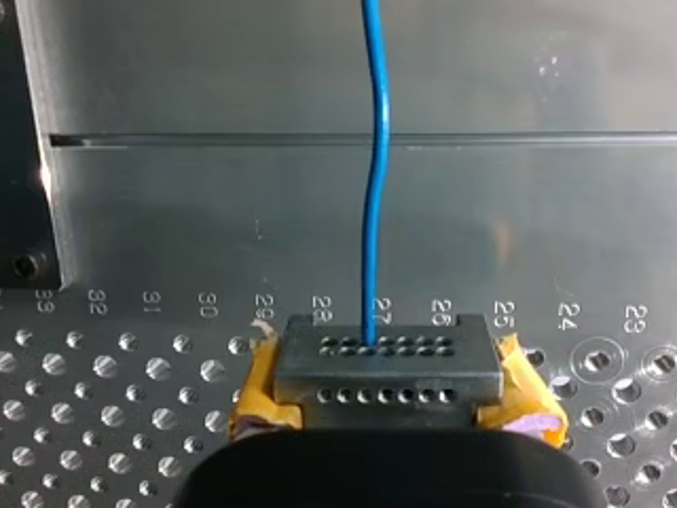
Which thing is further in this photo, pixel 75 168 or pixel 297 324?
pixel 75 168

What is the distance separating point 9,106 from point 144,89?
1.74 inches

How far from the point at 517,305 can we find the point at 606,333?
2.9cm

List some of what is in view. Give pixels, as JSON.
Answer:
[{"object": "blue cable", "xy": [377, 191]}]

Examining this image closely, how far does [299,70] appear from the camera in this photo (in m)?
0.194

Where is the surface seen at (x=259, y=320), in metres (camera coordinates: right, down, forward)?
(-0.027, 0.023, 0.218)

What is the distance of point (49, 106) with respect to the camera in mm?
212

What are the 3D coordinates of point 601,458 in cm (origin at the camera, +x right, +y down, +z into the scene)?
(8.9, 6.9, 20.9)

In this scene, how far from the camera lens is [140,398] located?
236 mm

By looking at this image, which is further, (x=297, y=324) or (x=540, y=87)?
(x=540, y=87)

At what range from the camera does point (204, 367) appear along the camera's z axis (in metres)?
0.228

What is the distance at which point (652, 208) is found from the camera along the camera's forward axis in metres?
0.185

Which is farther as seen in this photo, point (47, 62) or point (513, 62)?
point (47, 62)

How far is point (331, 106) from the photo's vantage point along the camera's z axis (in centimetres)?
19.5

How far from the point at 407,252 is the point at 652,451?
0.345 ft

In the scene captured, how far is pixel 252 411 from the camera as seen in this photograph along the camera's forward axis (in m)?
0.118

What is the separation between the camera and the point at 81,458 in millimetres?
248

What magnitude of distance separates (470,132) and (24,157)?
0.143m
